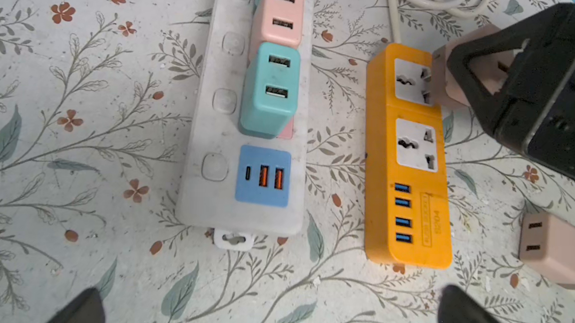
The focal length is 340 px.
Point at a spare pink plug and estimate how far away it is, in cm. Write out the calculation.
Location: (559, 250)
Edge pixels: (544, 276), (570, 224)
Span in pixels = sqrt((570 - 544)**2 + (276 - 224)**2) = 58 px
Physical span ~ 4.4 cm
Depth = focal length * physical span / span in pixels = 340 * 4.4 / 58 = 25.8 cm
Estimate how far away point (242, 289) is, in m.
0.216
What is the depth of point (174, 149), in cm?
23.5
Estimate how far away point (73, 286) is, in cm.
19.4
